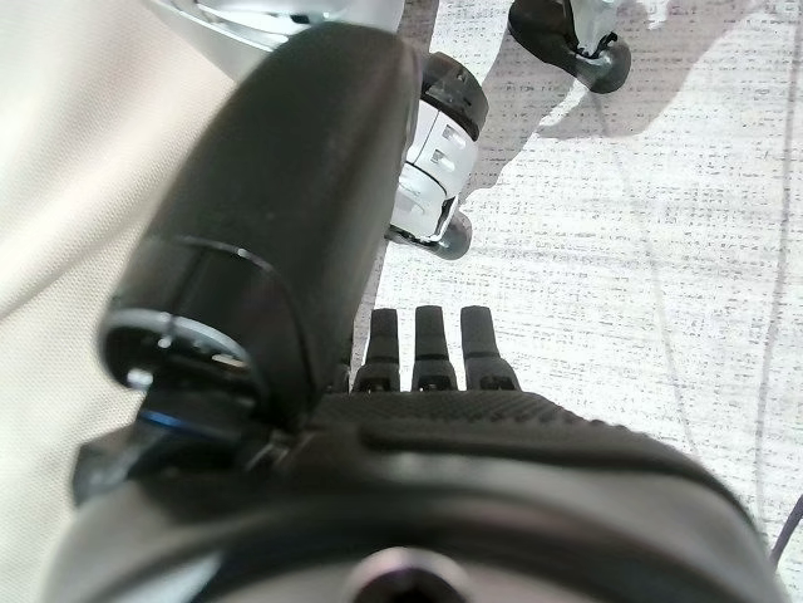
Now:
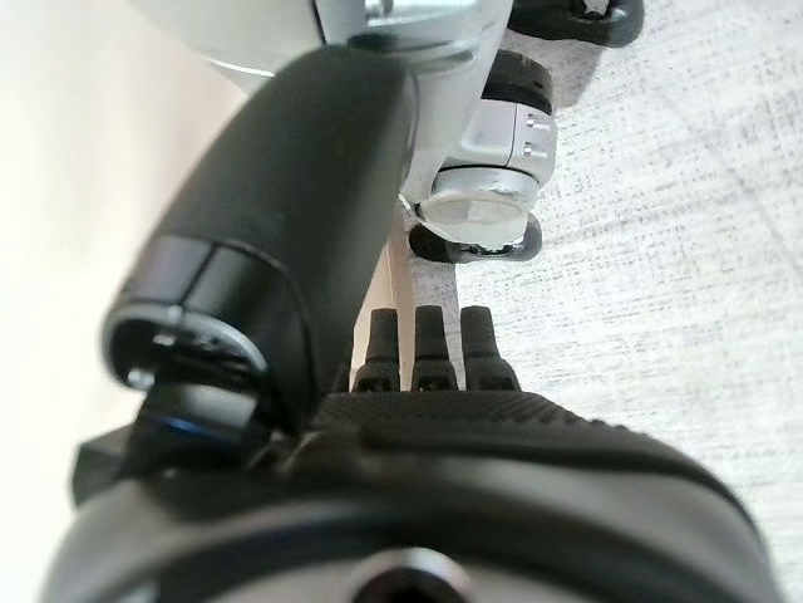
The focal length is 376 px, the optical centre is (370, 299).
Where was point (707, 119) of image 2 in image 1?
[642, 188]
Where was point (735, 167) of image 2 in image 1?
[648, 239]
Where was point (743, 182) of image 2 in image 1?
[648, 254]
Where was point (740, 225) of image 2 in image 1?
[632, 289]
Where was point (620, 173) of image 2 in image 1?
[553, 209]
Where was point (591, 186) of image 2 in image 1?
[526, 212]
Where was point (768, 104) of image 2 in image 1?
[697, 193]
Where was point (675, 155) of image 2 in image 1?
[604, 210]
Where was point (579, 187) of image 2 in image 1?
[515, 210]
